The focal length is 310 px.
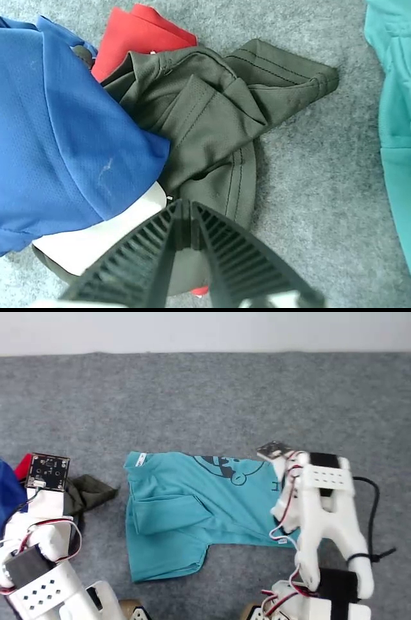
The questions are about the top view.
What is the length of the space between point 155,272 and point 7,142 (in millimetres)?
120

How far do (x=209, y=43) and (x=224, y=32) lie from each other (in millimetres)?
14

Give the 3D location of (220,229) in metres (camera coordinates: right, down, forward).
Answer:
(0.005, 0.027, 0.110)

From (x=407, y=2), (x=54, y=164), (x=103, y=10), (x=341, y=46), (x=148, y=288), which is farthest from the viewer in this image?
(x=103, y=10)

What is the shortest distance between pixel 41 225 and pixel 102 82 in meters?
0.097

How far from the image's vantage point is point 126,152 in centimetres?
18.5

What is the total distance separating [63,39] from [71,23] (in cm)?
2.9

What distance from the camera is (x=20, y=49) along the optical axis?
0.159 m

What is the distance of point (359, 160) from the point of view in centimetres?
20.5

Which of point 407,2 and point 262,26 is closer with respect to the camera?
point 407,2

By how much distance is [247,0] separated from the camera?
0.242m

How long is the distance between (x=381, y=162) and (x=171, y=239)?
154 millimetres

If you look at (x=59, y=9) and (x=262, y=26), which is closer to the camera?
(x=262, y=26)

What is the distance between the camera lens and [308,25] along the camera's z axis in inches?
8.83

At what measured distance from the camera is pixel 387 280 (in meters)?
0.193

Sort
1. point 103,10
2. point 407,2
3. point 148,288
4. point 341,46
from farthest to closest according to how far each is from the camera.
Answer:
1. point 103,10
2. point 341,46
3. point 407,2
4. point 148,288

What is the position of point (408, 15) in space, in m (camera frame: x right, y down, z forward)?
(0.124, -0.085, 0.192)

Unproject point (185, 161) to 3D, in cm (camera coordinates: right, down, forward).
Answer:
(-1.4, 0.5, 21.2)

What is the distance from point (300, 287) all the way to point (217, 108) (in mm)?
135

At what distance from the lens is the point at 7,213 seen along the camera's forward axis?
179mm

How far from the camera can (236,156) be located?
0.729 ft

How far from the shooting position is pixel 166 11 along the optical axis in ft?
0.876

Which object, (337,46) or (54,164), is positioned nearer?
(54,164)
